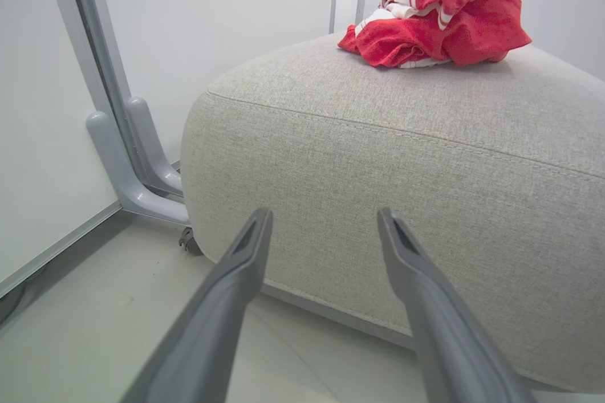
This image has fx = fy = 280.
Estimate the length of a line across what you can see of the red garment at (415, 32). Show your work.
Real size: about 18.5 cm
Edge pixels: (346, 34), (524, 31)
Apparent size = sqrt((524 - 346)^2 + (34 - 31)^2) = 178 px
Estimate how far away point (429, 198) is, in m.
0.225
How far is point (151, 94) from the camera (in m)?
0.532
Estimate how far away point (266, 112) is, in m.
0.260
